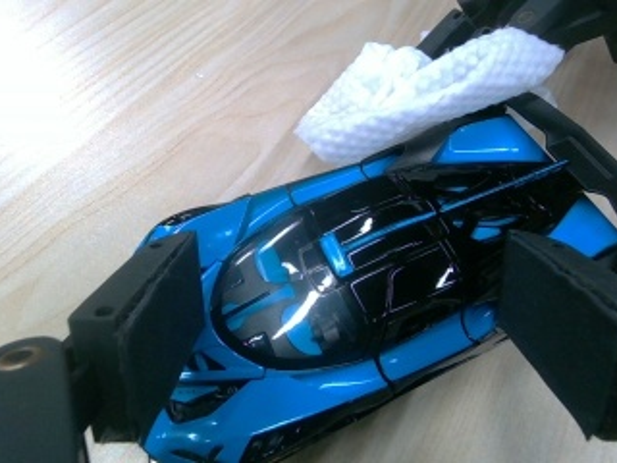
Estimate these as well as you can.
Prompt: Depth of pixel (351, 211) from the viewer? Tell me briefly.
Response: Pixel (351, 211) is at a depth of 0.107 m.

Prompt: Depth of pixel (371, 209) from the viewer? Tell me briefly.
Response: Pixel (371, 209) is at a depth of 0.107 m.

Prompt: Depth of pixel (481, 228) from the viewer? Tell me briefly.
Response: Pixel (481, 228) is at a depth of 0.105 m.

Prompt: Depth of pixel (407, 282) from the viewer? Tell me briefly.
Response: Pixel (407, 282) is at a depth of 0.098 m.

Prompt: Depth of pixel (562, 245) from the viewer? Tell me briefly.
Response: Pixel (562, 245) is at a depth of 0.081 m.

